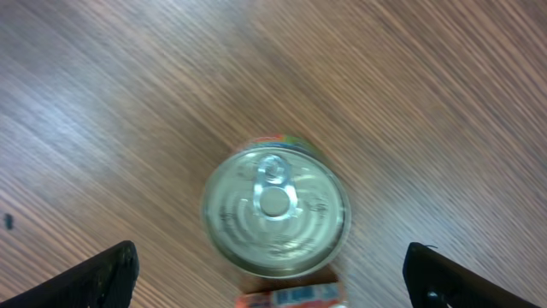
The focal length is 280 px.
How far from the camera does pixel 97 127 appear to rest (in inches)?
6.72

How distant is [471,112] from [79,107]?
22.9 cm

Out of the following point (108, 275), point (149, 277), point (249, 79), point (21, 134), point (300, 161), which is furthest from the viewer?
point (149, 277)

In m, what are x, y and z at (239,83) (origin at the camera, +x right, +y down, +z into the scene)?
(-0.017, -0.039, 0.156)

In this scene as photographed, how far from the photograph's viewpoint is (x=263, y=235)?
0.151 m

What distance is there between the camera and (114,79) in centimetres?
16.1

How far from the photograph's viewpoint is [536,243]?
0.567ft

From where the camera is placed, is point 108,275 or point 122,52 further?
point 122,52

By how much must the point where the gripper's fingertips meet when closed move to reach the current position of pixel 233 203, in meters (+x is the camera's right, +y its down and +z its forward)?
(-0.019, -0.008, 0.053)

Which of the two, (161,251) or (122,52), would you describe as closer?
(122,52)

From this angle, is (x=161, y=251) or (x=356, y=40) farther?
(x=161, y=251)

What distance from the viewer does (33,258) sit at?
8.13 inches

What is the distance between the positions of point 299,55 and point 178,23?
0.223ft

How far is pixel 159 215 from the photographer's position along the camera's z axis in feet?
0.611

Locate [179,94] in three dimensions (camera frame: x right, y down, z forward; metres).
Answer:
(-0.053, -0.034, 0.161)

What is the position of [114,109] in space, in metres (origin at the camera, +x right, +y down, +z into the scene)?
(-0.094, -0.026, 0.166)

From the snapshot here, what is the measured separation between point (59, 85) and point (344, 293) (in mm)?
218

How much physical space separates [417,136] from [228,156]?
0.111 m

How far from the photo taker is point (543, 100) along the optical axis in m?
0.148

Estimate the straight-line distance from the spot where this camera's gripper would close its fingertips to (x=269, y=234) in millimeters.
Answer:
56

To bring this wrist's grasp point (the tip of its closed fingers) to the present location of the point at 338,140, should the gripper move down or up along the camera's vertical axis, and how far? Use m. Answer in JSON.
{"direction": "up", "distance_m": 0.042}

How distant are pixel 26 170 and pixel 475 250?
30.1cm

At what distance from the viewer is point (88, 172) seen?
0.592 feet

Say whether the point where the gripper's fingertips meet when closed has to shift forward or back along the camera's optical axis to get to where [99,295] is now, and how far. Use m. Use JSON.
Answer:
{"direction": "back", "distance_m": 0.020}

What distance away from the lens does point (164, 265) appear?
19.9cm

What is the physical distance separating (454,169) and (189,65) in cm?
16.5

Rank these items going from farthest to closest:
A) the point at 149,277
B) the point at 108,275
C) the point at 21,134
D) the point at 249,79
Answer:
the point at 149,277 > the point at 21,134 > the point at 249,79 > the point at 108,275
